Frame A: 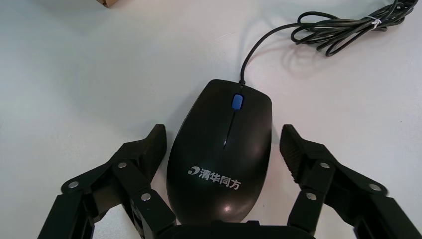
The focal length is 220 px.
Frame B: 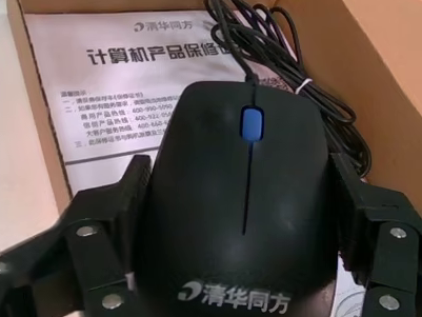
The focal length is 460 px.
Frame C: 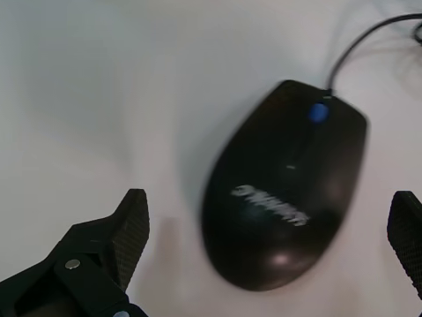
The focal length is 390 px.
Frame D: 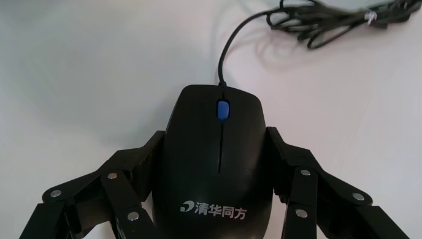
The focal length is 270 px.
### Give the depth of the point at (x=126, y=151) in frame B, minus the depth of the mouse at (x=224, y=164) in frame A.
11.0 cm.

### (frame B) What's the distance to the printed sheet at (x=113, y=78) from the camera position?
Around 25.4 cm.

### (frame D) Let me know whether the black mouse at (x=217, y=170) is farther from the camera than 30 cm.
No.

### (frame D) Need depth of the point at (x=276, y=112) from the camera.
Around 20.8 cm.

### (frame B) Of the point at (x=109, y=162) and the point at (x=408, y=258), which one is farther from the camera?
The point at (x=109, y=162).

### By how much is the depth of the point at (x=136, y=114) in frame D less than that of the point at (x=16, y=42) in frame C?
3.9 cm.

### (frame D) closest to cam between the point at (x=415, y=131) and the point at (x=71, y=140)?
The point at (x=71, y=140).

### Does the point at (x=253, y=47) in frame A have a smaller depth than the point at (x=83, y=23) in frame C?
Yes.

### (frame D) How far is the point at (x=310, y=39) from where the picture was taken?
Around 24.5 cm.

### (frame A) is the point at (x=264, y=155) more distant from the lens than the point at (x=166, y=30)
No.

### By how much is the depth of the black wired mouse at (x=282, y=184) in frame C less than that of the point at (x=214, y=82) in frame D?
5.5 cm.

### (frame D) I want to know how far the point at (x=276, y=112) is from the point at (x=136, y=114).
Around 10.5 cm.

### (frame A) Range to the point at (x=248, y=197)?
Around 12.3 cm.

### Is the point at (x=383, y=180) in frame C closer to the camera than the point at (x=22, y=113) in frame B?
Yes.

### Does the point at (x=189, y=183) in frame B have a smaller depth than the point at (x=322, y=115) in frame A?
Yes.

